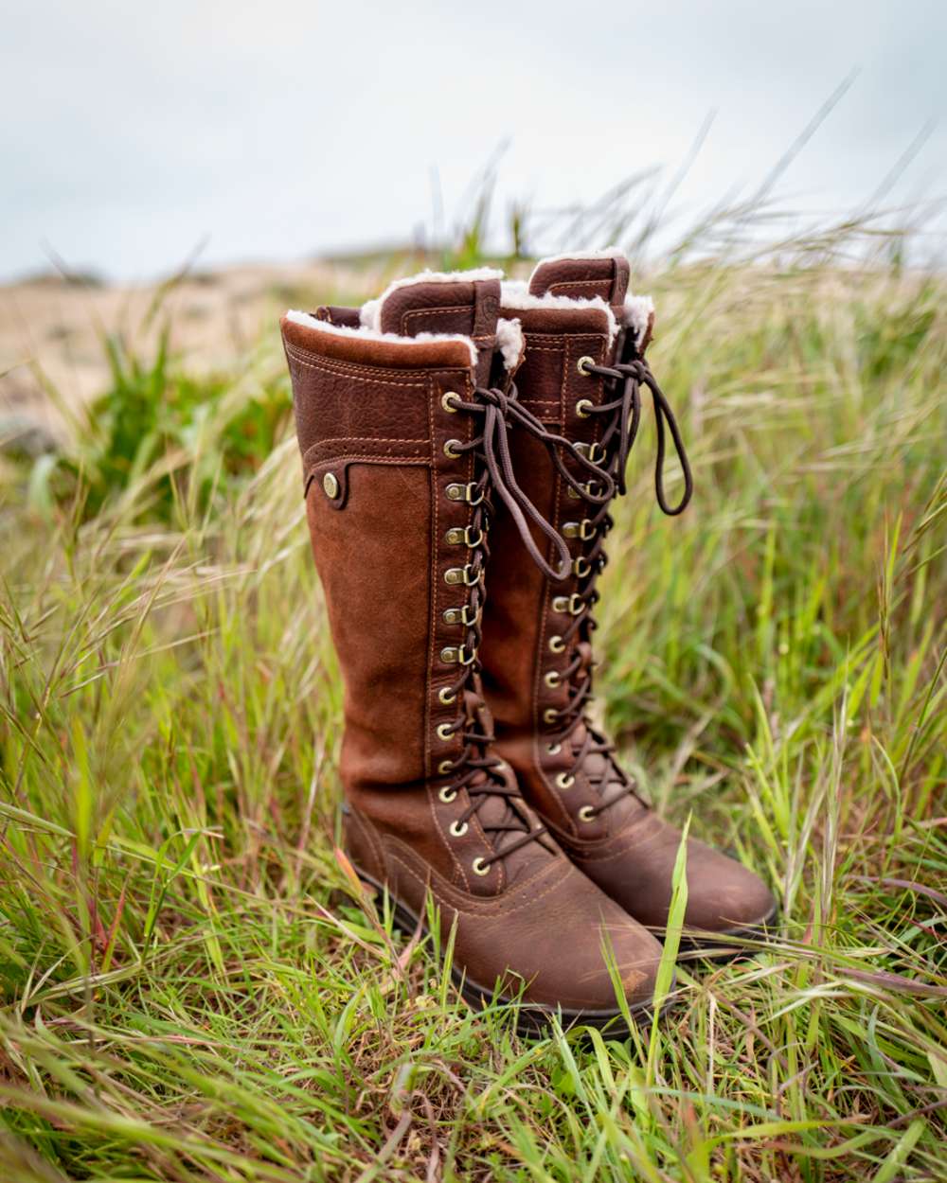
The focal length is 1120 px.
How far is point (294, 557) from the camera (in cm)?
95.6
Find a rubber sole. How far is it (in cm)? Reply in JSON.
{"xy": [524, 1009], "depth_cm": 68.9}
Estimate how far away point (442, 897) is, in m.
0.74
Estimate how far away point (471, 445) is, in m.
0.66
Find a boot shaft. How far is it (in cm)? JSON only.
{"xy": [396, 510], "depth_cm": 67.4}
